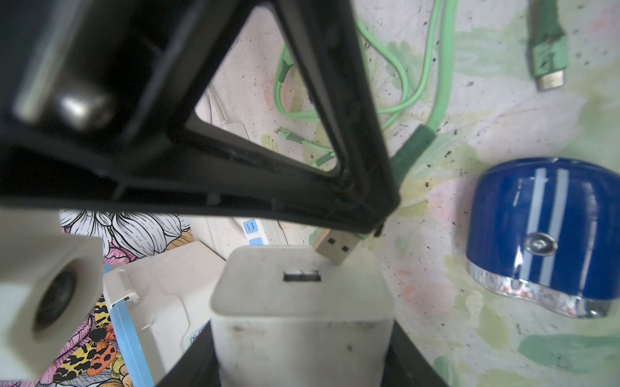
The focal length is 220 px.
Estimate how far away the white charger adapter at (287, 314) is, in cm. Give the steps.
Physical size ~ 5.2 cm
Edges: (212, 314), (394, 314)
Apparent size = 394 - 212 = 182 px
Depth = focal length * physical size / apparent size = 220 * 5.2 / 182 = 6.3 cm
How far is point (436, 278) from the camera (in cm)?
16.9
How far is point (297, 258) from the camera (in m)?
0.083
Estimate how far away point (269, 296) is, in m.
0.068
